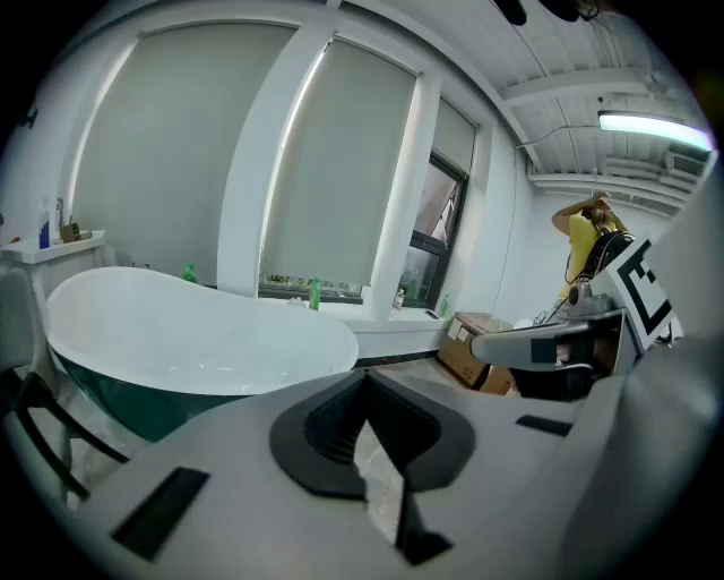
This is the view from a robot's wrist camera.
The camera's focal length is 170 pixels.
What depth does the camera see the spot at pixel (397, 306) at in cm?

approx. 129.1 centimeters

Which of the spot at pixel (397, 292) and the spot at pixel (316, 321) is at the front, depth-wise?

the spot at pixel (316, 321)

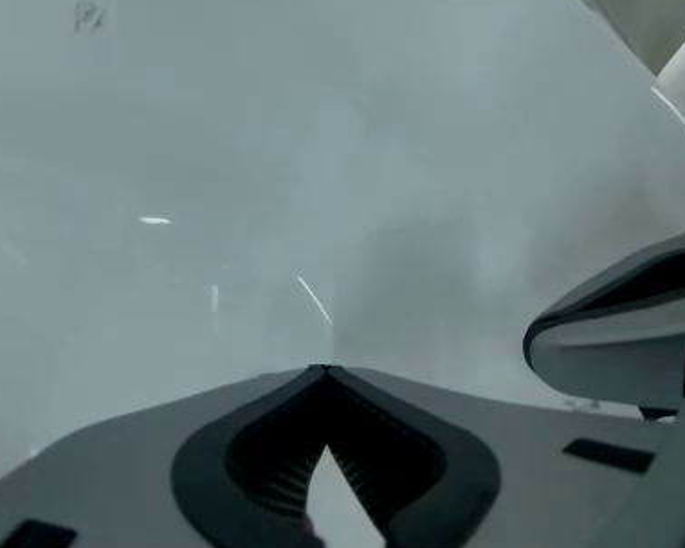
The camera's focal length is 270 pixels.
What depth does the camera see the spot at pixel (161, 211) at in cm?

approx. 23.4 centimeters

Which of the spot at pixel (182, 377) and the spot at pixel (431, 74) is at the front, depth-wise?

the spot at pixel (431, 74)

